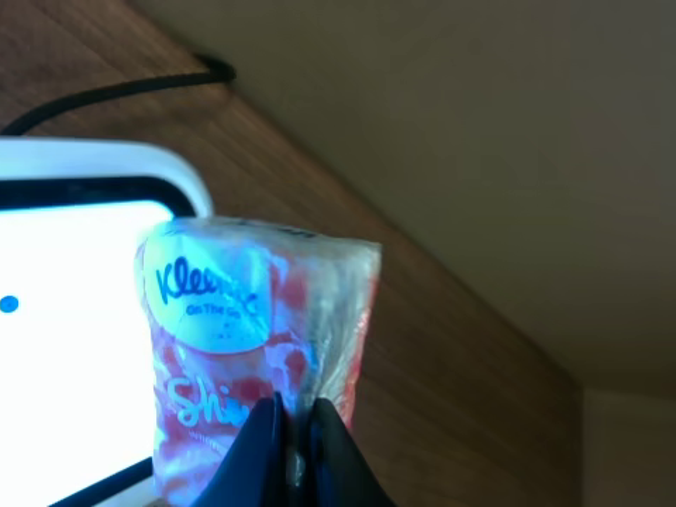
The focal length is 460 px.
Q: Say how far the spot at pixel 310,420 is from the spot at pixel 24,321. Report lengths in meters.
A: 0.064 m.
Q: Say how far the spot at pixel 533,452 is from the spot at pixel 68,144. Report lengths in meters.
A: 0.548 m.
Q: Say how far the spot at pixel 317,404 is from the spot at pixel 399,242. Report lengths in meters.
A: 0.273 m.
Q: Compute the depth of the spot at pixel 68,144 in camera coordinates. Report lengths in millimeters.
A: 94 mm.
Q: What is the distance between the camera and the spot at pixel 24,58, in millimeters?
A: 166 mm.
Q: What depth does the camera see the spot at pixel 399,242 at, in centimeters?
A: 35.3 cm.
